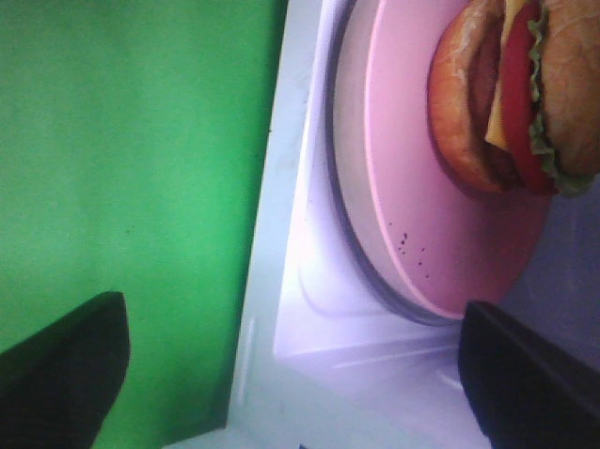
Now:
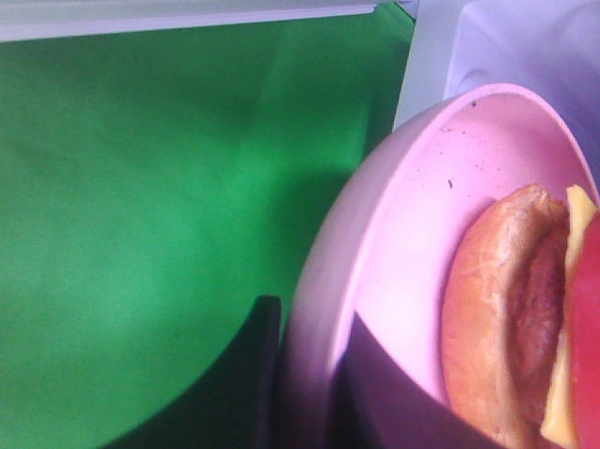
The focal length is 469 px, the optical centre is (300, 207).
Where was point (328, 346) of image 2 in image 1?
moved
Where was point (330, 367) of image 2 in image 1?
moved
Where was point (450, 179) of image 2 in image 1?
out of view
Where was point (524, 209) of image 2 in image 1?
out of view
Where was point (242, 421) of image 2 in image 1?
on the gripper
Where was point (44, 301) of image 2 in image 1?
out of view
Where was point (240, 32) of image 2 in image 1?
out of view
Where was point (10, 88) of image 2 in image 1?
out of view
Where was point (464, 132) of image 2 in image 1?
out of view
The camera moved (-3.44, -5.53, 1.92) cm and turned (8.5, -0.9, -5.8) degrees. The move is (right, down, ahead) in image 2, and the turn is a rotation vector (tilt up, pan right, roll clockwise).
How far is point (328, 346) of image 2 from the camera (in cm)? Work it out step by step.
In image 1: it moved, so can't triangulate
Depth ≈ 8.7 cm
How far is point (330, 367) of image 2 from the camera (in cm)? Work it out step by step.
In image 1: it moved, so can't triangulate
Depth ≈ 8.6 cm
